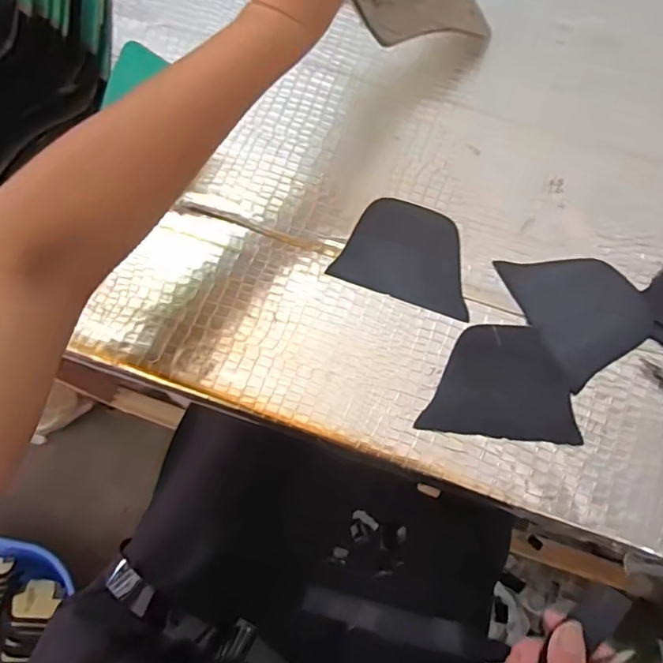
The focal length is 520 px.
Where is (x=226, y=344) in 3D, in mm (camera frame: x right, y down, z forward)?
(-83, 10, 416)

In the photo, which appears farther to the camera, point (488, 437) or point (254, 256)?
point (254, 256)

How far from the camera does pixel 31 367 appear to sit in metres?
0.298

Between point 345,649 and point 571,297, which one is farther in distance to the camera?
point 345,649

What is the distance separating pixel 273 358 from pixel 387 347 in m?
0.090

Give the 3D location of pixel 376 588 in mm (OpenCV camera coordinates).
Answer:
(44, 250, 510)

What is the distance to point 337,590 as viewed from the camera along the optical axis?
1.676ft

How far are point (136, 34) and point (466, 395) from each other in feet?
1.511

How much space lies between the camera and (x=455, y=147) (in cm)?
46.9

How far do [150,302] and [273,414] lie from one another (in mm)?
138

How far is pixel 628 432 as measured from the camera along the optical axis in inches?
15.10

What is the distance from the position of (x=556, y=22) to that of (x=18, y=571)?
112.4 centimetres

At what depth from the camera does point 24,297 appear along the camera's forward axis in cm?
28.9

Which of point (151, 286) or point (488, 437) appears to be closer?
point (488, 437)

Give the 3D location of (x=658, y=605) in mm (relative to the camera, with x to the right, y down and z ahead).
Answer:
(512, 429, 821)

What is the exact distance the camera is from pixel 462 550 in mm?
535

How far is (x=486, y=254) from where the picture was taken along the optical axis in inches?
17.18

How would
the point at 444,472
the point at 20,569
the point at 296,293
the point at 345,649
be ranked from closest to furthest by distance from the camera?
the point at 444,472 → the point at 296,293 → the point at 345,649 → the point at 20,569

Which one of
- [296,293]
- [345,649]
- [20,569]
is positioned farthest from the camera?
[20,569]

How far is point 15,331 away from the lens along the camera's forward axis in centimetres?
28.9

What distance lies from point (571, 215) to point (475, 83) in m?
0.156

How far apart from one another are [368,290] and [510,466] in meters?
0.172

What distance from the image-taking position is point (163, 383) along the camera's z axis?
0.410 metres
